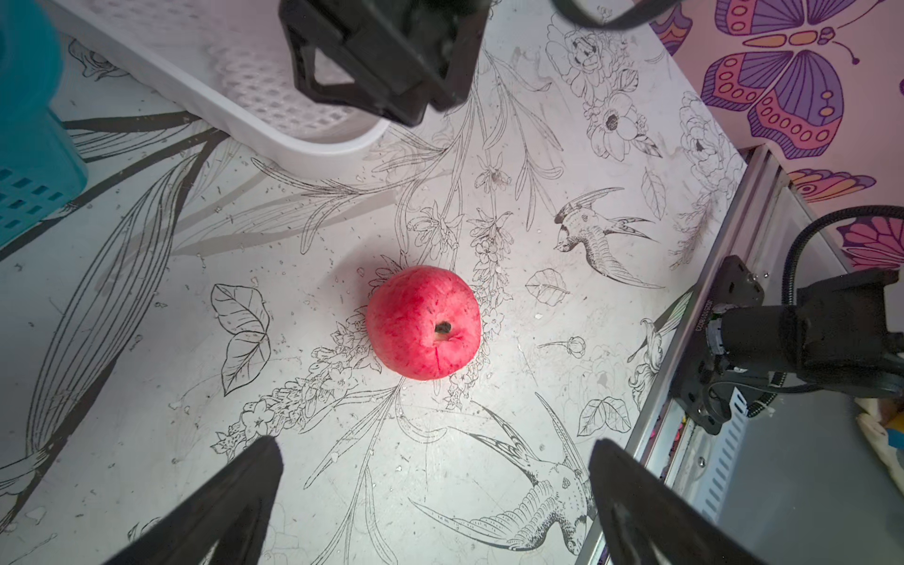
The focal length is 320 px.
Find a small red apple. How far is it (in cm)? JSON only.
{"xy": [422, 320], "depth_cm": 17.7}
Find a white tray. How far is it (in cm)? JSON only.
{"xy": [174, 69], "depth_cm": 15.8}
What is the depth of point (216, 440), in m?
0.192
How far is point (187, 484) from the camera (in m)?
0.185
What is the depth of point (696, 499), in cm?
32.1
